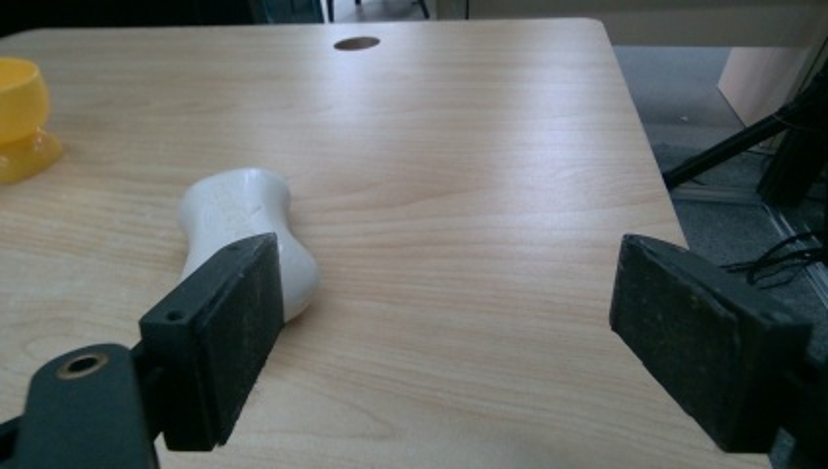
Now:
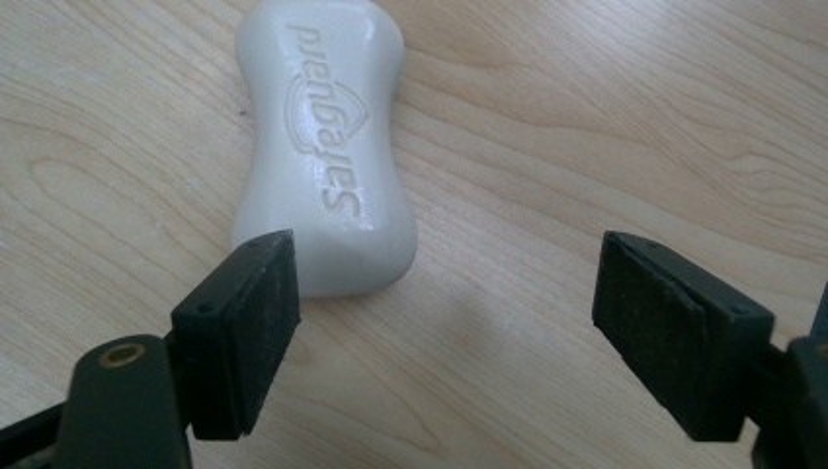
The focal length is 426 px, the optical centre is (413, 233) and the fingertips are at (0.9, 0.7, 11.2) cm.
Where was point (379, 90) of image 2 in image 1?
[269, 198]
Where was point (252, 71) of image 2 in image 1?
[184, 215]
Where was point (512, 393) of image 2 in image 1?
[451, 364]
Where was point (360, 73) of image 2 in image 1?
[252, 192]
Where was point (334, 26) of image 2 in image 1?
[234, 178]
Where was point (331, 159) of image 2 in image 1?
[239, 231]
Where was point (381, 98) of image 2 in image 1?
[271, 201]
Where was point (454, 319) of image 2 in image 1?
[378, 330]
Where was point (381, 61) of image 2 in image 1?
[267, 185]
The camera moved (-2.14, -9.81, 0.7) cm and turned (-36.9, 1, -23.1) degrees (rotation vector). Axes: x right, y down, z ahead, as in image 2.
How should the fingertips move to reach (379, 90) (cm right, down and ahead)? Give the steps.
In image 1: (269, 198)
Lens distortion: small
Without the rotation = (269, 198) rotated by (36.9, -1, 23.1) degrees = (309, -230)
Shift in y = -230 - 90 = -320 px
Pixels from centre = -230 - 233 = -463 px
Depth = (focal length × move down - pixels from centre × move ahead) / shift = (426 × (-9.81) - (-463) × 0.7) / (-320) = (-4179.06 - (-324.1)) / (-320) = -3854.96 / (-320) = 12.0 cm
Right of the camera = (x - centre x) × depth / focal length = (379 - 413) × 12.0 / 426 = -1.0 cm
Down from the camera = (y - centre y) × depth / focal length = (90 - 233) × 12.0 / 426 = -4.0 cm
From the fingertips = (right, down, depth) - fingertips = (-1.0, -4.0, 12.0) - (0.9, 0.7, 11.2) = (-1.9, -4.7, 0.8) cm
Between the fingers? no
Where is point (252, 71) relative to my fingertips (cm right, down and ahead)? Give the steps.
In image 1: (184, 215)
Lens distortion: small
Without the rotation = (184, 215) rotated by (36.9, -1, 23.1) degrees = (187, -259)
Shift in y = -259 - 71 = -330 px
Pixels from centre = -259 - 233 = -492 px
Depth = (focal length × move down - pixels from centre × move ahead) / shift = (426 × (-9.81) - (-492) × 0.7) / (-330) = (-4179.06 - (-344.4)) / (-330) = -3834.66 / (-330) = 11.6 cm
Right of the camera = (x - centre x) × depth / focal length = (252 - 413) × 11.6 / 426 = -4.4 cm
Down from the camera = (y - centre y) × depth / focal length = (71 - 233) × 11.6 / 426 = -4.4 cm
From the fingertips = (right, down, depth) - fingertips = (-4.4, -4.4, 11.6) - (0.9, 0.7, 11.2) = (-5.3, -5.1, 0.4) cm
Between the fingers? no
